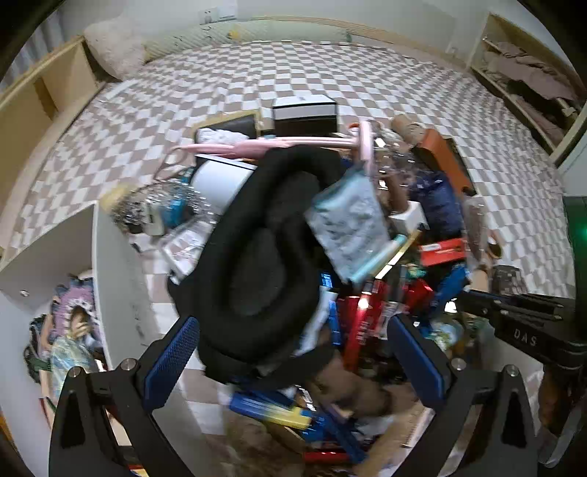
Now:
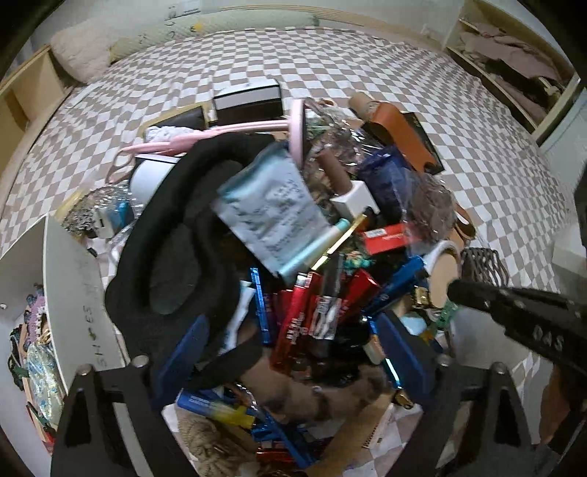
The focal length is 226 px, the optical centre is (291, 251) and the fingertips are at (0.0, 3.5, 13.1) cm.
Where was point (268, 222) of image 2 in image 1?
[348, 233]
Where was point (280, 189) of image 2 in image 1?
[360, 204]
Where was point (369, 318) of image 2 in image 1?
[419, 323]
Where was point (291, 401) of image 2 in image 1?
[361, 397]
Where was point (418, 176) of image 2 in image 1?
[462, 200]
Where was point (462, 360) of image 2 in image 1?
[488, 366]
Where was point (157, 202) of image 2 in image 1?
[239, 204]
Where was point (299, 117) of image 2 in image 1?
[370, 140]
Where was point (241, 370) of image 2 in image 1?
[316, 370]
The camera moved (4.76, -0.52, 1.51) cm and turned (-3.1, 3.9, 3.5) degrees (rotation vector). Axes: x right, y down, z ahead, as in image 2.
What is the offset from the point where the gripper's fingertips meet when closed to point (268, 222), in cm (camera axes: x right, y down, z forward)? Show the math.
In image 1: (348, 233)
Lens distortion: small
Corrected for the turn = (348, 233) rotated by (3.1, -3.9, -3.5) degrees = (331, 218)
Parallax in x = 331 - 268 = 63 px
Pixels from centre = 331 - 291 = 40 px
Depth = (focal length * move right - pixels from centre * move ahead) / parallax = (226 * 4.76 - 40 * 1.51) / 63 = (1075.76 - 60.4) / 63 = 1015.36 / 63 = 16.1 cm
Right of the camera = (x - centre x) * depth / focal length = (268 - 291) * 16.1 / 226 = -1.6 cm
Down from the camera = (y - centre y) * depth / focal length = (222 - 251) * 16.1 / 226 = -2.1 cm
From the fingertips = (right, down, depth) - fingertips = (-1.6, -2.1, 16.1) - (0.0, 3.5, 13.1) = (-1.6, -5.6, 3.0) cm
Between the fingers? no
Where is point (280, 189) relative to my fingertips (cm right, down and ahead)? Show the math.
In image 1: (360, 204)
Lens distortion: small
Corrected for the turn = (360, 204) rotated by (3.1, -3.9, -3.5) degrees = (341, 188)
Parallax in x = 341 - 280 = 61 px
Pixels from centre = 341 - 291 = 50 px
Depth = (focal length * move right - pixels from centre * move ahead) / parallax = (226 * 4.76 - 50 * 1.51) / 61 = (1075.76 - 75.5) / 61 = 1000.26 / 61 = 16.4 cm
Right of the camera = (x - centre x) * depth / focal length = (280 - 291) * 16.4 / 226 = -0.8 cm
Down from the camera = (y - centre y) * depth / focal length = (189 - 251) * 16.4 / 226 = -4.5 cm
From the fingertips = (right, down, depth) - fingertips = (-0.8, -4.5, 16.4) - (0.0, 3.5, 13.1) = (-0.8, -8.0, 3.3) cm
Between the fingers? no
